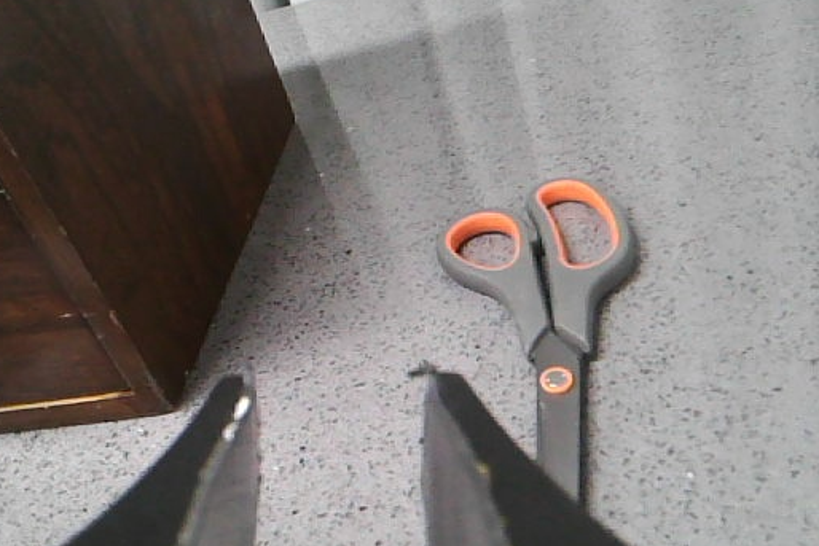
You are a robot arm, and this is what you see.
Where does the wooden box at (97,91) sit relative to the end effector, in its frame, along all three axes? Roughly is fine.

Left: 90 mm, up: 11 mm, forward: 199 mm.

Give me the range from the camera to the scissors at (550,284). Roughly is fine.

About 299 mm.

Lateral shift needed to align the end effector with the scissors at (550,284)? Roughly is fine.

Right: 82 mm.

